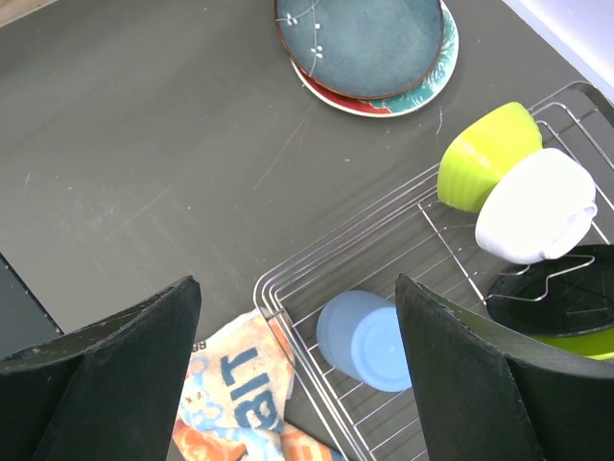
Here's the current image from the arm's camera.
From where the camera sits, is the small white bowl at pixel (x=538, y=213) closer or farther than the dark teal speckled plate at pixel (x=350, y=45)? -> closer
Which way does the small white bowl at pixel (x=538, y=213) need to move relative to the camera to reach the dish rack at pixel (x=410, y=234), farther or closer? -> farther
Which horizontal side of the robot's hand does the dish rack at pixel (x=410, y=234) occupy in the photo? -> right
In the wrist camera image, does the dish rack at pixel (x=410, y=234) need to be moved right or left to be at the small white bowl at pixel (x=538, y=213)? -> right
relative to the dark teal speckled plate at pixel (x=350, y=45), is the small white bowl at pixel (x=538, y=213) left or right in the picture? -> right
